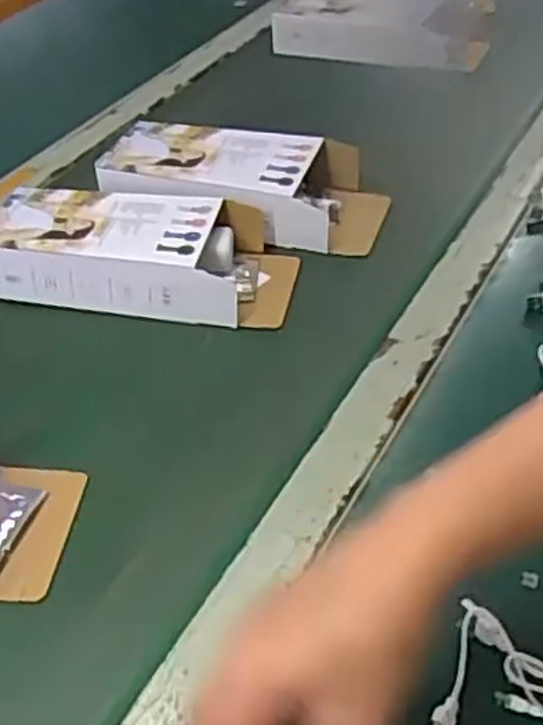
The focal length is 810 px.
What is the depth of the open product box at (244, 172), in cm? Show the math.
Opposite edges: (94, 163), (391, 205)
Physical span ~ 27.4 cm
Span in pixels = sqrt((391 - 94)**2 + (205 - 163)**2) = 300 px
Depth = focal length * physical span / span in pixels = 810 * 27.4 / 300 = 74.0 cm
